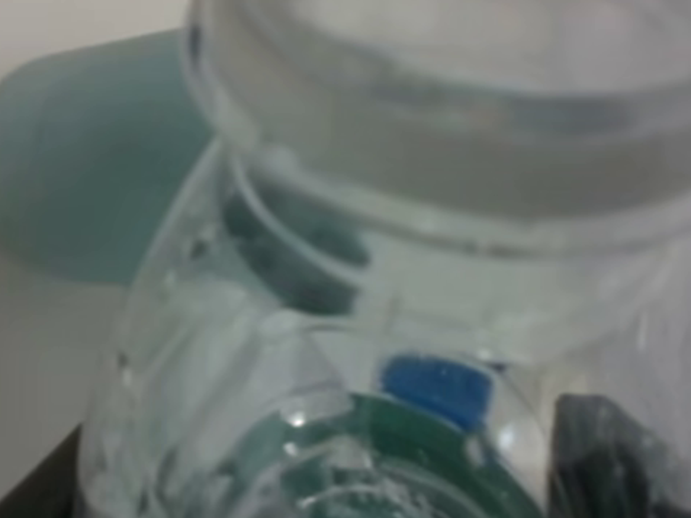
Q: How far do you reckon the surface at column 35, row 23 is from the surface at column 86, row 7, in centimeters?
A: Looks like 1.7 cm.
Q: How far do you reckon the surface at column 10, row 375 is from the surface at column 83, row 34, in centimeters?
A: Looks like 9.4 cm.
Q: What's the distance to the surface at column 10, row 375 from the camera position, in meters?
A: The depth is 0.236 m.
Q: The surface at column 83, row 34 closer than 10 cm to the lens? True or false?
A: false
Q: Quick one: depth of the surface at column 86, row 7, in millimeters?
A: It's about 242 mm away.
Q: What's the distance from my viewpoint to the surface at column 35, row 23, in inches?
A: I'd estimate 9.1 in.
